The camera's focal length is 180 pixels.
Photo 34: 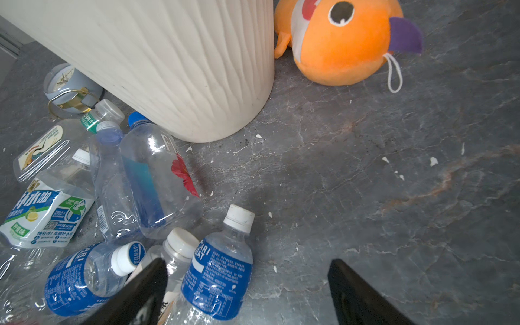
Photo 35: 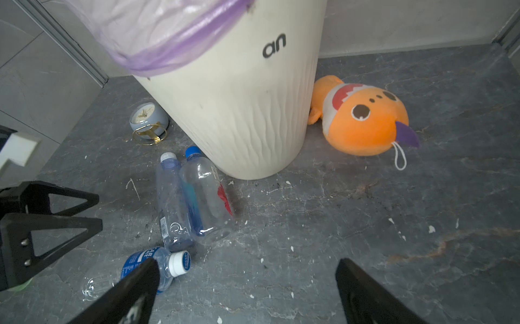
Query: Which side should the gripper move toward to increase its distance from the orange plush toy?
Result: Left
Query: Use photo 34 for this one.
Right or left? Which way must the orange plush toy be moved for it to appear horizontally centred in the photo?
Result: Left
